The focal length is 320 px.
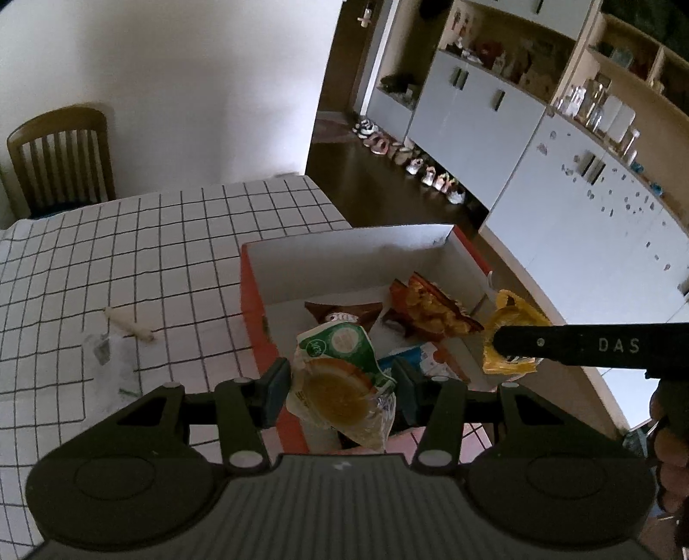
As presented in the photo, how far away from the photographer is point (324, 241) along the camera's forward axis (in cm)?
34.3

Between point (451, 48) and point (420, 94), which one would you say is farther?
point (420, 94)

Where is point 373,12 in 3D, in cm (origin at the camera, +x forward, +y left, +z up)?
(204.7, -28.1, 240.1)

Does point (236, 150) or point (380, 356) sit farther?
point (236, 150)

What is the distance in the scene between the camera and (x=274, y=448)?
0.923 feet

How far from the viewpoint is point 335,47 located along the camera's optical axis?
87.99 inches

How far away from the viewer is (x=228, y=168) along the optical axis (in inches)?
45.71

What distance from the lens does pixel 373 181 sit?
2.137 m

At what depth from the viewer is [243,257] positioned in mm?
298

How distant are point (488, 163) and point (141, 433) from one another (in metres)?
2.115

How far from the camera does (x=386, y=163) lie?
7.738ft

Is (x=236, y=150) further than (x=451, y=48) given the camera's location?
No

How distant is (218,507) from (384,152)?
265.1 cm

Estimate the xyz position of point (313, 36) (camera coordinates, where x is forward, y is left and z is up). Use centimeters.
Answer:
(86.5, 9.5, 86.6)

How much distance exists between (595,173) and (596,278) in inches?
21.40

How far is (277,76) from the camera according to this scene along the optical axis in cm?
94.6

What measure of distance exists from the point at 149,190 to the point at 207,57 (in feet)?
1.822
